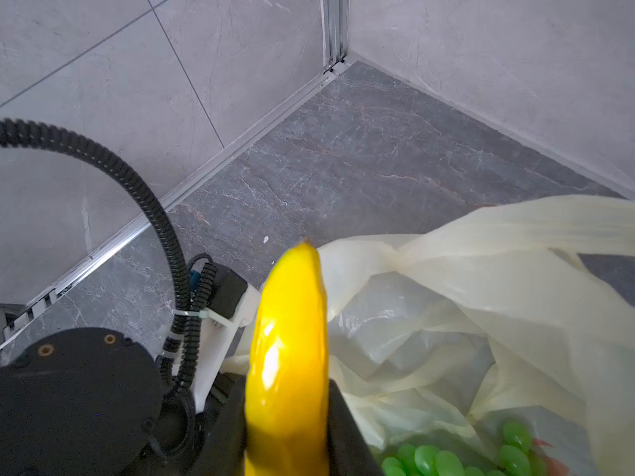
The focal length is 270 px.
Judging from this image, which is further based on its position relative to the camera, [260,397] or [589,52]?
[589,52]

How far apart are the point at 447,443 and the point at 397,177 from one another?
0.28m

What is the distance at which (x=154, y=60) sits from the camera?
336mm

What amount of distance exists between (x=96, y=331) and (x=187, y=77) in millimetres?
389

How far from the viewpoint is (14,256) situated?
0.35m

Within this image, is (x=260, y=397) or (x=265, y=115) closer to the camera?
(x=260, y=397)

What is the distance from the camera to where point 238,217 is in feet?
1.24

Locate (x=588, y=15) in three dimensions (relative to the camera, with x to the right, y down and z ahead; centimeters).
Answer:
(24.9, -19.3, 27.6)

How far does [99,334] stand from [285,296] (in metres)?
0.10

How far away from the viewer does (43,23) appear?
0.814ft

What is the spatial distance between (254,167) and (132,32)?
8.33 inches

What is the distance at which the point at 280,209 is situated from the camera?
0.38 metres

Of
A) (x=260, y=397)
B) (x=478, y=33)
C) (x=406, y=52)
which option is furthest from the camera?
(x=406, y=52)

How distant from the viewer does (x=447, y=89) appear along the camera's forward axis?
0.42 metres

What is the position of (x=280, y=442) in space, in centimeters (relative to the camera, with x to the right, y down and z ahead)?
(-0.9, 4.5, 6.3)

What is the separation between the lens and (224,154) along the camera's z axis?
487 millimetres

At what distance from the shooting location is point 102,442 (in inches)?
3.67

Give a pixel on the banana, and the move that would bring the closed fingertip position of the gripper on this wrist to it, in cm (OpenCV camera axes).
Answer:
[287, 350], offset (0.3, -2.3, -2.5)
